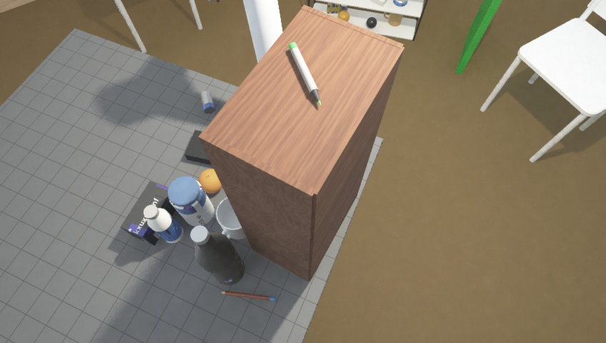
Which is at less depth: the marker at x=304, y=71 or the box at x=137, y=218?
the marker

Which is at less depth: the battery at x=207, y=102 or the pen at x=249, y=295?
the pen

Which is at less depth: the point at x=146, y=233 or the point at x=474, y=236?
the point at x=146, y=233

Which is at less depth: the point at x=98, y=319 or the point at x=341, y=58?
the point at x=341, y=58

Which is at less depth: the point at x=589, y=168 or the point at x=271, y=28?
the point at x=271, y=28

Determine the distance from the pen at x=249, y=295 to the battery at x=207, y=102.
561 millimetres

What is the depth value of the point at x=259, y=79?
511 millimetres

